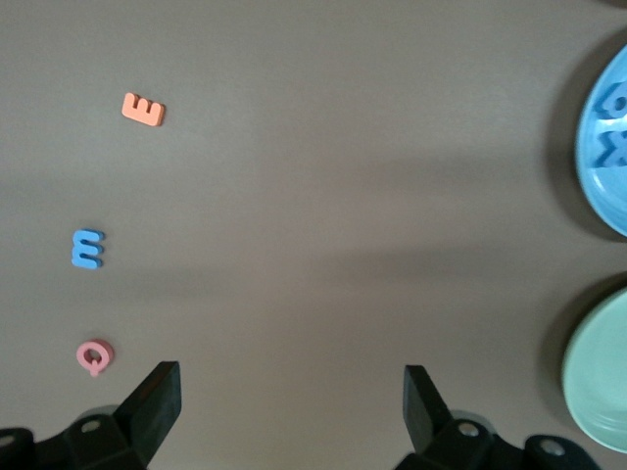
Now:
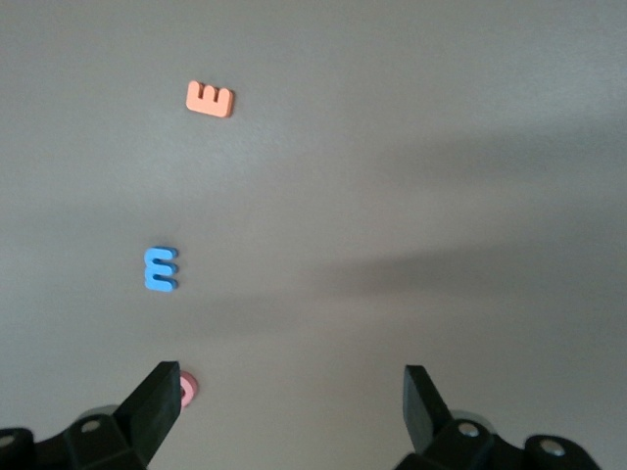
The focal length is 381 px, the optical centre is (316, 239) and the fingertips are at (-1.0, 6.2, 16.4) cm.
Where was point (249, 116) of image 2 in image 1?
[177, 127]
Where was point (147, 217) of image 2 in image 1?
[78, 203]
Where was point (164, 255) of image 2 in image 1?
[91, 236]
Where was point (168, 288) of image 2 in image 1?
[93, 266]
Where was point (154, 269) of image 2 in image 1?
[81, 248]
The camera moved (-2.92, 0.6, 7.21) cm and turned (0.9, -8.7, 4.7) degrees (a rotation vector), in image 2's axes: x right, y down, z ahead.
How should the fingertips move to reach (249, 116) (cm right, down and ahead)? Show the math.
In image 1: (177, 127)
Lens distortion: small
Without the rotation = (177, 127) rotated by (-0.9, 8.7, -4.7) degrees = (232, 147)
Shift in y = 147 - 116 = 31 px
Pixels from centre = 147 - 239 = -92 px
Depth = (focal length * move down - pixels from centre * move ahead) / shift = (381 * 0.6 - (-92) * 7.21) / 31 = (228.6 - (-663.32)) / 31 = 891.92 / 31 = 28.8 cm
Right of the camera = (x - centre x) * depth / focal length = (249 - 316) * 28.8 / 381 = -5.1 cm
Down from the camera = (y - centre y) * depth / focal length = (116 - 239) * 28.8 / 381 = -9.3 cm
Offset = (right, down, depth) - fingertips = (-5.1, -9.3, 28.8) - (-1.0, 6.2, 16.4) = (-4.1, -15.5, 12.4) cm
Between the fingers? no
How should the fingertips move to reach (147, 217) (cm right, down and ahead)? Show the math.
In image 1: (78, 203)
Lens distortion: small
Without the rotation = (78, 203) rotated by (-0.9, 8.7, -4.7) degrees = (150, 227)
Shift in y = 227 - 217 = 10 px
Pixels from centre = 227 - 239 = -12 px
Depth = (focal length * move down - pixels from centre * move ahead) / shift = (381 * 0.6 - (-12) * 7.21) / 10 = (228.6 - (-86.52)) / 10 = 315.12 / 10 = 31.5 cm
Right of the camera = (x - centre x) * depth / focal length = (147 - 316) * 31.5 / 381 = -14.0 cm
Down from the camera = (y - centre y) * depth / focal length = (217 - 239) * 31.5 / 381 = -1.8 cm
Offset = (right, down, depth) - fingertips = (-14.0, -1.8, 31.5) - (-1.0, 6.2, 16.4) = (-13.0, -8.0, 15.1) cm
Between the fingers? no
